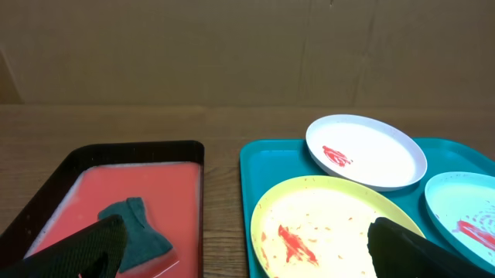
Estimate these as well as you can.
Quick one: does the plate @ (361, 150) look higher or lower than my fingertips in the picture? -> The plate @ (361, 150) is higher in the picture.
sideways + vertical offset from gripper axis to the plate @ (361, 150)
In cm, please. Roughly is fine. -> Go 20 cm to the right and 14 cm down.
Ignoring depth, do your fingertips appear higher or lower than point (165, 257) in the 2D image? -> In the 2D image, the fingertips appear higher than point (165, 257).
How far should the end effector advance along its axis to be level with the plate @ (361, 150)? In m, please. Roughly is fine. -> Around 0.31 m forward.
